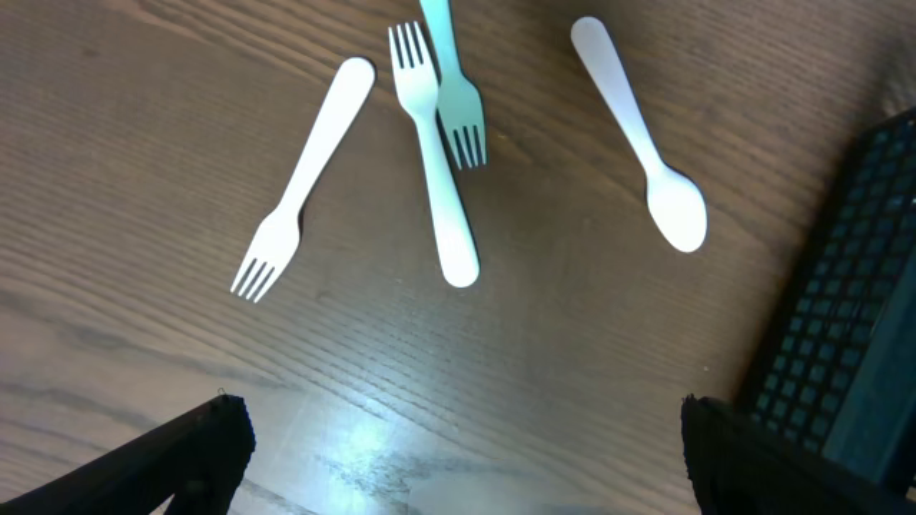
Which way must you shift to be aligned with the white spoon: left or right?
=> Right.
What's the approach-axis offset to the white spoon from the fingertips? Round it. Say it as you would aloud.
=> Twenty centimetres.
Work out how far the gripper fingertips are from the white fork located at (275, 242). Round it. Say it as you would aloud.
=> Twenty-two centimetres.
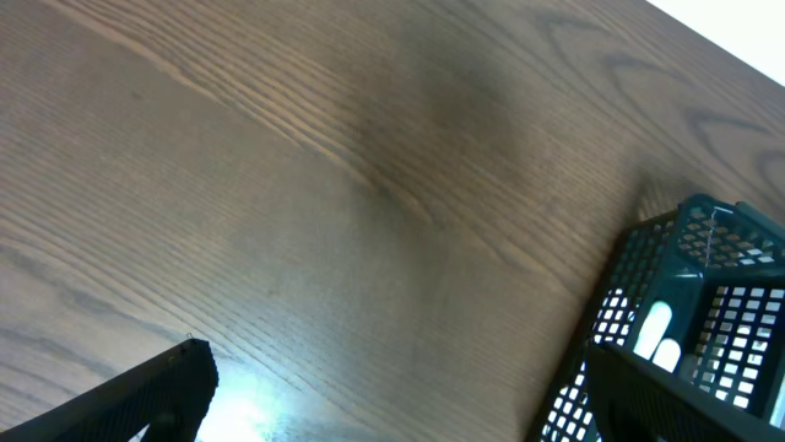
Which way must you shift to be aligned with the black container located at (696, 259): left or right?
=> Right.
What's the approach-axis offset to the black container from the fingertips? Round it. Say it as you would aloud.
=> Twenty-six centimetres.
